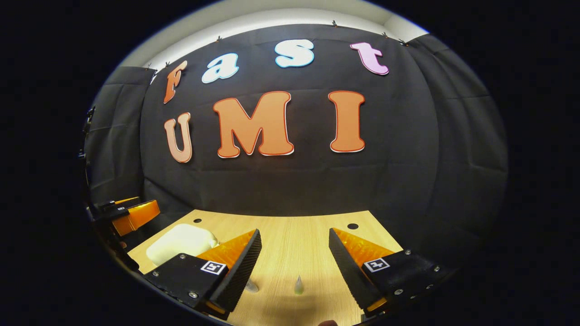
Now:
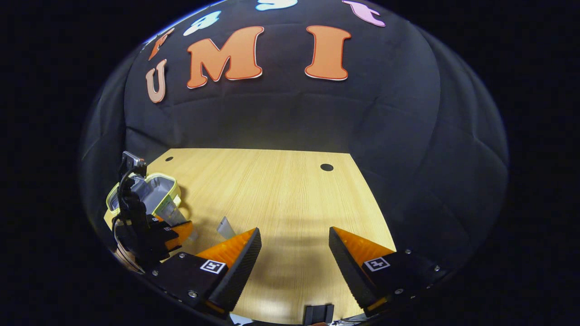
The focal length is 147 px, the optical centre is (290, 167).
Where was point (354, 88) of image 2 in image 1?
[370, 155]
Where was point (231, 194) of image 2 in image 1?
[279, 260]
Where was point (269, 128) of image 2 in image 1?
[300, 199]
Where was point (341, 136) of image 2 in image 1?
[362, 197]
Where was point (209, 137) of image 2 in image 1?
[240, 205]
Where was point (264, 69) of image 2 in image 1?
[295, 145]
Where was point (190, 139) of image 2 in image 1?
[219, 205]
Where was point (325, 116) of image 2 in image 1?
[347, 183]
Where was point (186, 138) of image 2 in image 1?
[214, 203]
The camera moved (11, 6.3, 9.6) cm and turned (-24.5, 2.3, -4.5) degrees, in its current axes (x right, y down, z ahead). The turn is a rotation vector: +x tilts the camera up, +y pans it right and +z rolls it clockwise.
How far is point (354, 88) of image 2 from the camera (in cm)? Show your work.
Same point in image 1: (370, 155)
Lens distortion: too large to triangulate
Depth ≈ 45.5 cm
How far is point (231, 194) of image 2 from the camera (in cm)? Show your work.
Same point in image 1: (279, 260)
Lens distortion: too large to triangulate
Depth ≈ 43.7 cm
